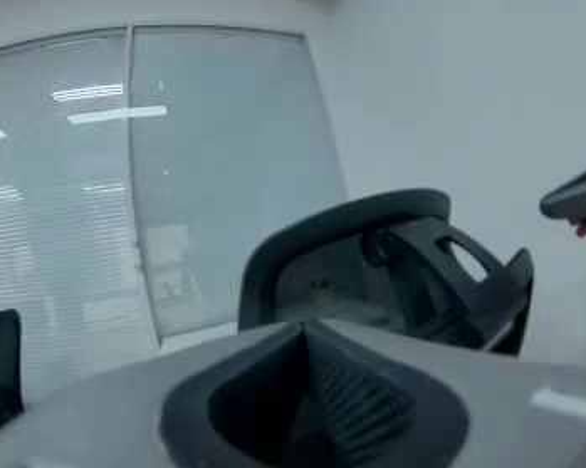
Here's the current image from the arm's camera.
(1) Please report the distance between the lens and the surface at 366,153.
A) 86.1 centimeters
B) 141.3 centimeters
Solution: B
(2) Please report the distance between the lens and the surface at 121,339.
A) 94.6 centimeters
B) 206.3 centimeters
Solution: A
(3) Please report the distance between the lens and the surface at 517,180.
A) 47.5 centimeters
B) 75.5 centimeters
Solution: B
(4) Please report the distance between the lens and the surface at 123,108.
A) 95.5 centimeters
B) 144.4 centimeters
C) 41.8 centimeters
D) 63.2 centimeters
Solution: A
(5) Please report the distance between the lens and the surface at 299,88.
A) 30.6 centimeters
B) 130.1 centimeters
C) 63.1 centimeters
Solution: B
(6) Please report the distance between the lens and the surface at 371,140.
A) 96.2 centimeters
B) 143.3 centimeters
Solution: B
